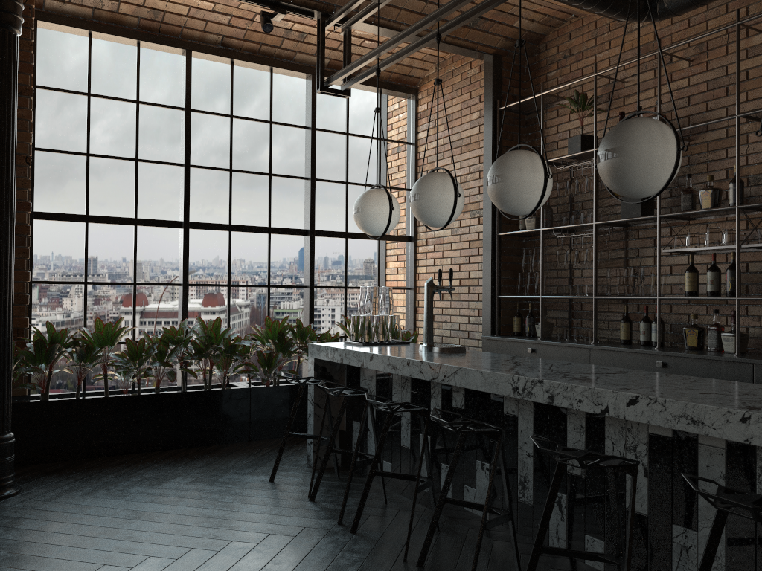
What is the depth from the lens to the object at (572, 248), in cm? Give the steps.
Edges: (572, 233), (572, 263)
Real span across the line of sight ≈ 24.3 cm
Apparent span = 263 - 233 = 30 px
Focal length ≈ 660 px
Depth = focal length · real span / apparent span = 660 · 24.3 / 30 = 534.6 cm
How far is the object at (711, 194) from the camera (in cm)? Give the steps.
Edges: (710, 174), (710, 209)
Real span across the line of sight ≈ 23.1 cm
Apparent span = 209 - 174 = 35 px
Depth = focal length · real span / apparent span = 660 · 23.1 / 35 = 435.6 cm
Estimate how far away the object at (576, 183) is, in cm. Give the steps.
Edges: (574, 168), (576, 195)
Real span across the line of sight ≈ 22.4 cm
Apparent span = √((576 - 574)² + (195 - 168)²) = 27 px
Depth = focal length · real span / apparent span = 660 · 22.4 / 27 = 547.6 cm
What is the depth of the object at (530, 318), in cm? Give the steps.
Edges: (529, 304), (532, 337)
Real span across the line of sight ≈ 30.1 cm
Apparent span = √((532 - 529)² + (337 - 304)²) = 33 px
Depth = focal length · real span / apparent span = 660 · 30.1 / 33 = 602.0 cm
